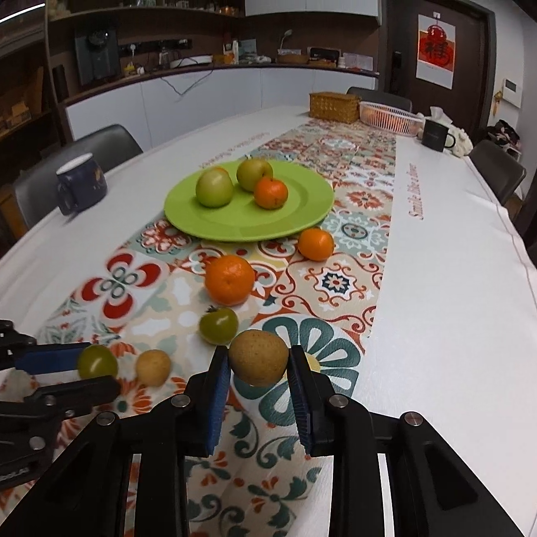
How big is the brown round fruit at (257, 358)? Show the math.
Actual size ~ 2.5 cm
Opposite edges: (228, 354), (287, 363)
Apparent size = sqrt((287 - 228)**2 + (363 - 354)**2) = 60 px
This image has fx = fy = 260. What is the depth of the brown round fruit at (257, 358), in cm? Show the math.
Distance from the camera = focal length * actual size / apparent size = 260 * 2.5 / 60 = 10.8 cm
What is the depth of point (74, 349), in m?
0.126
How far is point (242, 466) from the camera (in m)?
0.129
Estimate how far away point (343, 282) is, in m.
0.228
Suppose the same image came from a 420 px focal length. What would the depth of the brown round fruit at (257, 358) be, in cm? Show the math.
Distance from the camera = focal length * actual size / apparent size = 420 * 2.5 / 60 = 17.5 cm
